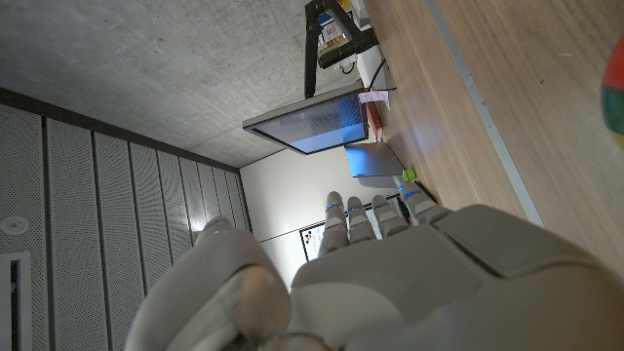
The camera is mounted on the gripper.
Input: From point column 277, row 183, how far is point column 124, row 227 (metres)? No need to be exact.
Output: ~1.4 m.
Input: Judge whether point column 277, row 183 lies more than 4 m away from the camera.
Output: No.
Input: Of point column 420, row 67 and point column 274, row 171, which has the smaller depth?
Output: Point column 420, row 67.
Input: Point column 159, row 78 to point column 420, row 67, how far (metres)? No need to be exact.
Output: ~1.3 m.
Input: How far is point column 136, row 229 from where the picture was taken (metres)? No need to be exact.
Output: ~1.3 m.
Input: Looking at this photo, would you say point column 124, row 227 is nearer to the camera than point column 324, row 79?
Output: Yes.
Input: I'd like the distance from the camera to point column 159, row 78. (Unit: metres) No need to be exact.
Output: ~1.2 m.
